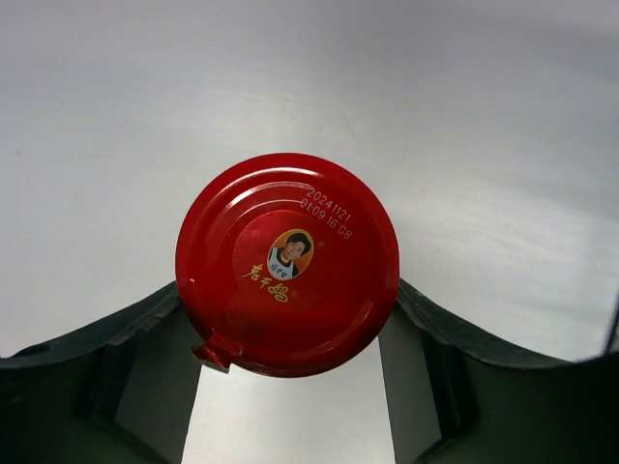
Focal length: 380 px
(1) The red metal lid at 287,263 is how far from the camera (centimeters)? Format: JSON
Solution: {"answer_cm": 10.7}
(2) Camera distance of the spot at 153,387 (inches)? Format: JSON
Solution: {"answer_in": 3.5}
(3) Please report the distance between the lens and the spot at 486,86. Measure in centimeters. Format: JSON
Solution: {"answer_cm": 24.5}
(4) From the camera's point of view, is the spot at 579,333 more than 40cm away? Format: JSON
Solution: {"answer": false}
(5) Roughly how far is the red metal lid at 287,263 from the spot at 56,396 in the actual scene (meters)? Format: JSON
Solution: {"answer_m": 0.063}
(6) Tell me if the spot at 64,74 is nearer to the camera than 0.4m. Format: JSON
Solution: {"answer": true}
